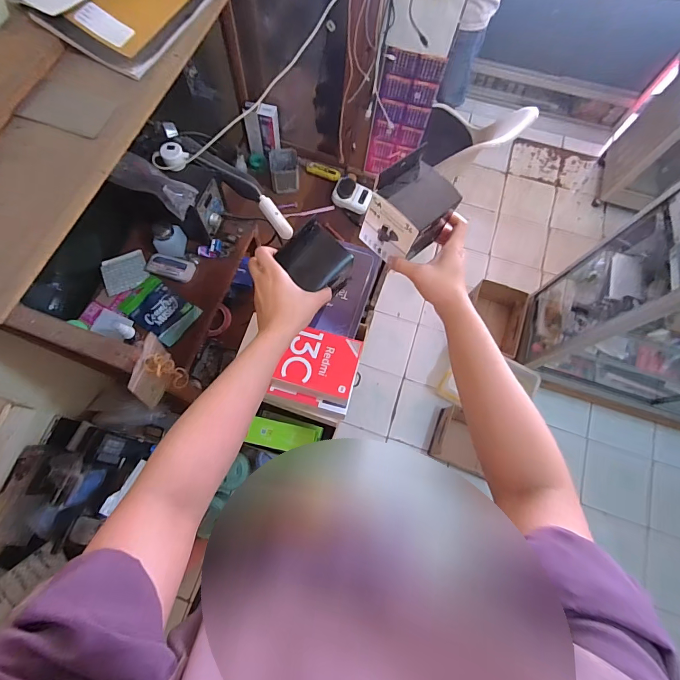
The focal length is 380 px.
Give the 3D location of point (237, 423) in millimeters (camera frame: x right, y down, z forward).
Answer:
(-106, 85, 380)

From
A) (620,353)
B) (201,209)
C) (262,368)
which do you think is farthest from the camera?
(620,353)

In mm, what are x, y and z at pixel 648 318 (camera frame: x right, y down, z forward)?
(990, -68, 1287)

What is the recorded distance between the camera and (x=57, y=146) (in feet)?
1.476

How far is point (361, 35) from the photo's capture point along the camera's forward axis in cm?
85.4

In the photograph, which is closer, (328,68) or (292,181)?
(328,68)

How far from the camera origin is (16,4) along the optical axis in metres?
0.483

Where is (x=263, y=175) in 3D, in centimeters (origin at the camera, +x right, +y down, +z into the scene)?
(-28.2, -59.3, 134.2)

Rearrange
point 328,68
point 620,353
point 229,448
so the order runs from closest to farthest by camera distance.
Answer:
1. point 229,448
2. point 328,68
3. point 620,353

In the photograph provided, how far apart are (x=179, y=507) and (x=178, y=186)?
0.585m

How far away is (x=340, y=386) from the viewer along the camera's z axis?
55.6 cm

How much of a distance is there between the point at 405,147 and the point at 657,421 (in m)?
2.063

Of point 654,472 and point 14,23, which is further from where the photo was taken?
point 654,472

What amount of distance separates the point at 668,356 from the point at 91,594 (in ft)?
6.867

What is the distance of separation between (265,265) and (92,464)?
2.502 ft

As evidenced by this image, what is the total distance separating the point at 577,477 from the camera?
2057mm

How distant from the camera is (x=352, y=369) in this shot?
565 millimetres

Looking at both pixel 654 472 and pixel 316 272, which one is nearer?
pixel 316 272

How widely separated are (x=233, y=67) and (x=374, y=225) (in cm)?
92.3

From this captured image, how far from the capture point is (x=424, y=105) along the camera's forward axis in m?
1.040

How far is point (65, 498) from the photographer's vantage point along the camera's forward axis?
0.824m

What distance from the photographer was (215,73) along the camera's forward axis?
3.539ft

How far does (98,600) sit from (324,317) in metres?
0.512
